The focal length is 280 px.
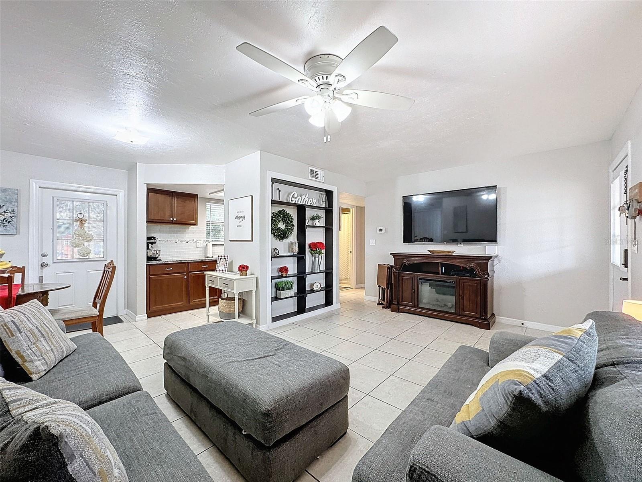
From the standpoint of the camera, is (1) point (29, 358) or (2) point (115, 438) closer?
(2) point (115, 438)

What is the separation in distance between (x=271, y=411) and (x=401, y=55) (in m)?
2.18

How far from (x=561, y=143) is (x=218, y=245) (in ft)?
19.0

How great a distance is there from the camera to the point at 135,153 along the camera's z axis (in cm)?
384

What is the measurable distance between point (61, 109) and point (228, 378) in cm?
285

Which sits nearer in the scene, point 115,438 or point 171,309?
point 115,438

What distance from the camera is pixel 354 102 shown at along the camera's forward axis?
2016 mm

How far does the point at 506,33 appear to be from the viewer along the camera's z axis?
5.41ft

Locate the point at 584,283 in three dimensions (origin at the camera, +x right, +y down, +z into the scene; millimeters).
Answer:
(3395, 546, 3672)

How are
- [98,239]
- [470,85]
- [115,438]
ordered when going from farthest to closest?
1. [98,239]
2. [470,85]
3. [115,438]

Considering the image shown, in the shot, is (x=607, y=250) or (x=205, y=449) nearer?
(x=205, y=449)

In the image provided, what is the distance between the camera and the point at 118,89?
2.23m

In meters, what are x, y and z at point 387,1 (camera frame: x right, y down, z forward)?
(0.33, -1.21, 1.43)

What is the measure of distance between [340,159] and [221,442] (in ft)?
12.0

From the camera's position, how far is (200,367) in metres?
1.70

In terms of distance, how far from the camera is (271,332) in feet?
12.3

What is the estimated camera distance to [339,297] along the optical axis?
5.41 metres

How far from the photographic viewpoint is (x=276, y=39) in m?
1.69

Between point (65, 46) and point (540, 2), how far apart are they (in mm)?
2711

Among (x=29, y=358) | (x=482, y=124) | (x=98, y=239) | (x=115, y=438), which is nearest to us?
(x=115, y=438)

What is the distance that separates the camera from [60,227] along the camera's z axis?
13.6ft

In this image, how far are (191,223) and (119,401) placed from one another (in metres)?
4.37

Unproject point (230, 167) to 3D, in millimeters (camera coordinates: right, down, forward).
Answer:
(-1415, -1147, 4430)
